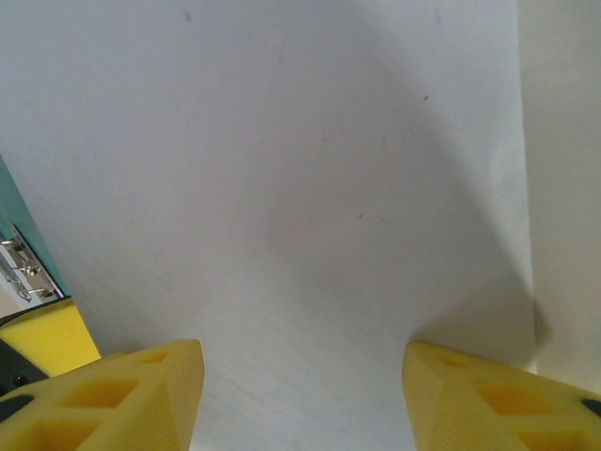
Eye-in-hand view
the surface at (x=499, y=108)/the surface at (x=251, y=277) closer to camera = The surface at (x=499, y=108).
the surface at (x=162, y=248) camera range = 14.7 centimetres.
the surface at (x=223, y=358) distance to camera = 16.0 centimetres.
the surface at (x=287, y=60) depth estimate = 7.7 centimetres.
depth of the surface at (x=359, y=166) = 7.8 centimetres.
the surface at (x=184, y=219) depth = 12.9 centimetres.
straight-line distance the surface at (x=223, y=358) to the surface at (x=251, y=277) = 6.0 centimetres.
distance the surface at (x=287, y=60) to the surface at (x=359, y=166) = 2.7 centimetres.
